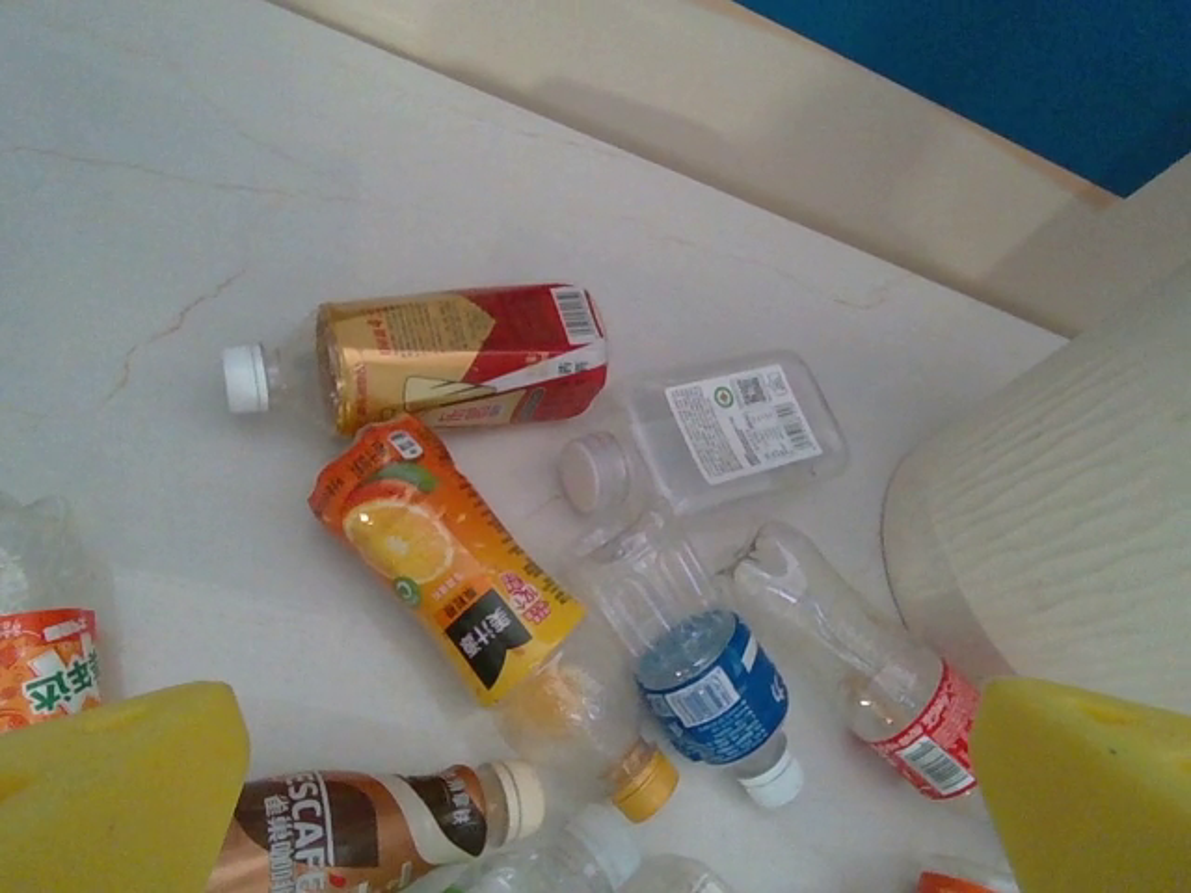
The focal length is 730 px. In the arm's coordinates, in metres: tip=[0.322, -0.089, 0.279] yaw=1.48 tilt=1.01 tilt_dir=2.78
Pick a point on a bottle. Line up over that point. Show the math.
Bottle: at (709, 679)
Where the gripper would land: (381, 804)
Gap right in the image ≈ 0.133 m
Gap up in the image ≈ 0.051 m
Image right, in the arm's axes = (cos(yaw), sin(yaw)) = (cos(1.48), sin(1.48)) = (0.091, 0.996)
Image up, in the arm's axes = (-sin(yaw), cos(yaw)) = (-0.996, 0.091)
Move = gap right * image right + gap up * image up = 0.133 * (0.091, 0.996) + 0.051 * (-0.996, 0.091) = (-0.039, 0.137) m
Goal = tip + move = (0.322, -0.089) + (-0.039, 0.137) = (0.283, 0.048) m
Distance to move = sqrt((-0.039)^2 + 0.137^2) = 0.142 m
Lined up before moving (within 0.02 m)? 0.142 >= 0.02, so no
